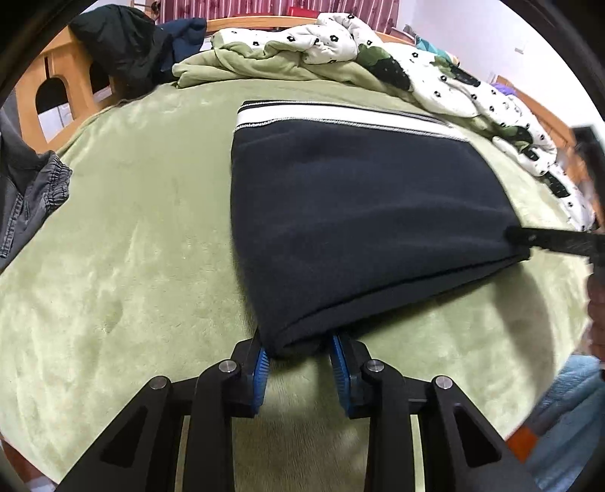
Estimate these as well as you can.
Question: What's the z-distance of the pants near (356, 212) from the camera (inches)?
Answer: Maybe 5.9 in.

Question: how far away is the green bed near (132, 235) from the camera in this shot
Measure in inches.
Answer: Close to 6.6 in.

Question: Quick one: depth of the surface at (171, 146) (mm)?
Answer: That's 263 mm.

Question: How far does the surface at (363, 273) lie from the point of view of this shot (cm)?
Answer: The surface at (363, 273) sits about 12.3 cm away.

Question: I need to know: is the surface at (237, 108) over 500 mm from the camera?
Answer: No.

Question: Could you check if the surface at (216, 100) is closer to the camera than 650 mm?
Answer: Yes.

